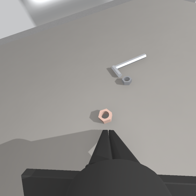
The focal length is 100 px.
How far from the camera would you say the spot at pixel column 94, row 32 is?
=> 357 millimetres.
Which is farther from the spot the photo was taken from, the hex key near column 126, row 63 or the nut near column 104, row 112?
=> The hex key.
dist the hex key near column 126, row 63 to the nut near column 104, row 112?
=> 125 millimetres.
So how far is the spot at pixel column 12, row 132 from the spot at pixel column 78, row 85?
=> 147 millimetres.
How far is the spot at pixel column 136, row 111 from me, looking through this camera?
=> 162 millimetres.
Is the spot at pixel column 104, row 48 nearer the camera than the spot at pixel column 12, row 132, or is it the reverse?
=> The spot at pixel column 12, row 132.
